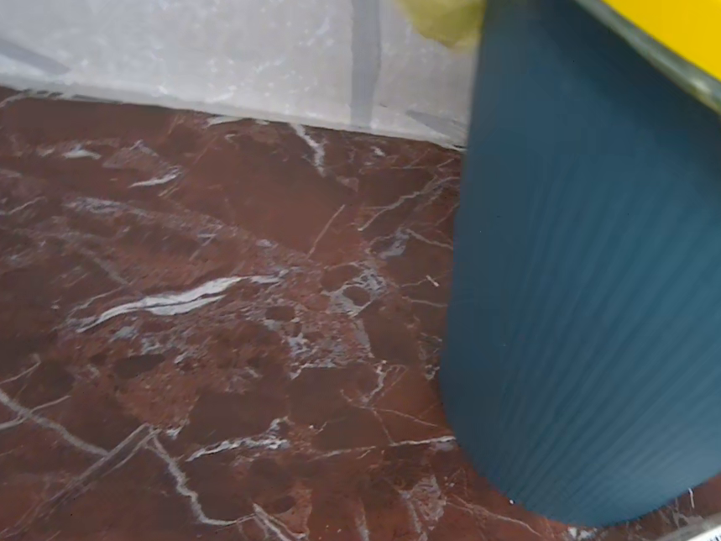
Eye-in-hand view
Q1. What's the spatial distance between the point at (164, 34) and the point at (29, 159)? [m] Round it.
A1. About 0.14 metres.

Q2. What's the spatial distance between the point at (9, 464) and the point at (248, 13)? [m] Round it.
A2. About 0.35 metres.

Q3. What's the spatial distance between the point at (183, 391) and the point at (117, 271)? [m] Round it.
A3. About 0.10 metres.

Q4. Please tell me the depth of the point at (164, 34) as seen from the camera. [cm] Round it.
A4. Somewhere near 54 centimetres.

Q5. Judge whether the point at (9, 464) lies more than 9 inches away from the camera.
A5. yes

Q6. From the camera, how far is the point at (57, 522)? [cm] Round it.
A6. Somewhere near 33 centimetres.

